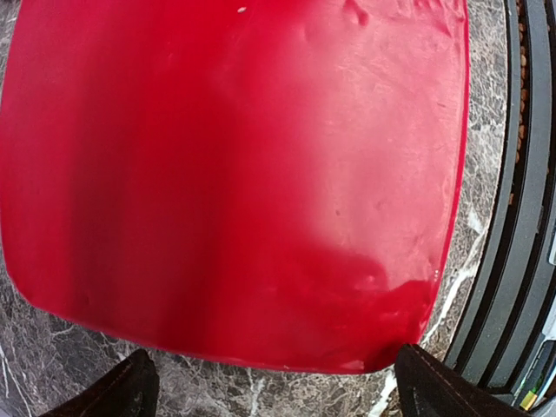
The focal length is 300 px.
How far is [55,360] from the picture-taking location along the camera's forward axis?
0.623 feet

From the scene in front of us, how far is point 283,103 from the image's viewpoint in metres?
0.087

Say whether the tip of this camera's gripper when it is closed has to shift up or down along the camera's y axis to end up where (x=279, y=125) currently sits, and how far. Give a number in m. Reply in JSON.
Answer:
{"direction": "up", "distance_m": 0.079}

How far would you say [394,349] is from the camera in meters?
0.096

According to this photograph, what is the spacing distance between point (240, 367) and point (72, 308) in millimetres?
107

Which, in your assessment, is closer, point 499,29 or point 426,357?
point 426,357

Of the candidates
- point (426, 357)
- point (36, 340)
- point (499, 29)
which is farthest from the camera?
point (36, 340)

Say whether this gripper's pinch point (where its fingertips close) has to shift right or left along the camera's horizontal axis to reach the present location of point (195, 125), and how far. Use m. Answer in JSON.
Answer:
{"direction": "left", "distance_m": 0.026}

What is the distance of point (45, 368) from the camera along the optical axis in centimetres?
19.4

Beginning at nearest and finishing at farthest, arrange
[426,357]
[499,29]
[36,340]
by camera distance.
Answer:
[426,357], [499,29], [36,340]

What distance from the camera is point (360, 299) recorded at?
0.311ft

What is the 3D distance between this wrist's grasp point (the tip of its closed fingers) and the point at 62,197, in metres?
0.101

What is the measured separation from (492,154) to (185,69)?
161mm

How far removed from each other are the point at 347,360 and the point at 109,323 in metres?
0.093

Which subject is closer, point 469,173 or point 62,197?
point 62,197

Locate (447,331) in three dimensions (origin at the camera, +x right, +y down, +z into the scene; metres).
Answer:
(0.106, 0.073, 0.147)

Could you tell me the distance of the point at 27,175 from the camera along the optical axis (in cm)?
9.5

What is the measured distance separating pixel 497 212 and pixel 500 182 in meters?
0.018

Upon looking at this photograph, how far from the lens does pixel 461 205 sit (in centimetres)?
14.0

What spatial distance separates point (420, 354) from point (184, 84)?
11.4 cm

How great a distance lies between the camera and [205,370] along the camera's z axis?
0.169 meters

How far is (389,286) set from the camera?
0.311ft

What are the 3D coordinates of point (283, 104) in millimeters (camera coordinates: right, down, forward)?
(4, -32, 87)

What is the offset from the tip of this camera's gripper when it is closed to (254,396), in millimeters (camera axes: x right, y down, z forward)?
(-13, 66, 74)

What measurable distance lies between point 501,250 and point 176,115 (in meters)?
0.182

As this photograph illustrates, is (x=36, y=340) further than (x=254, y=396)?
Yes

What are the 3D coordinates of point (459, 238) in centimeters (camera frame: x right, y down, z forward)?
(10.4, 1.6, 14.1)
